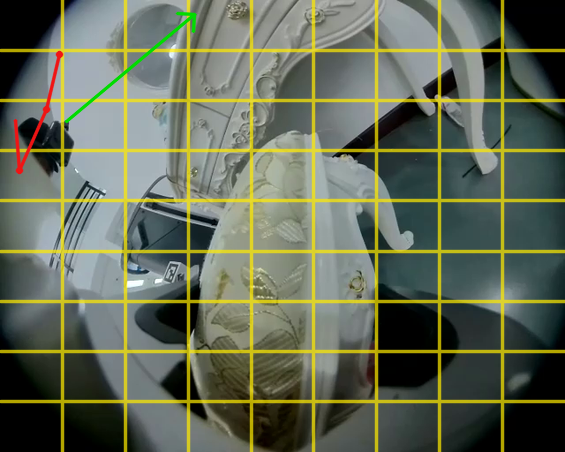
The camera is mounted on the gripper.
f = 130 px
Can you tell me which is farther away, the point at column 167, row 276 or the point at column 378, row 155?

The point at column 378, row 155

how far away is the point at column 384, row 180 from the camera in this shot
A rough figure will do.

60 centimeters

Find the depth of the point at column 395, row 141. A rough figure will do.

60 centimeters

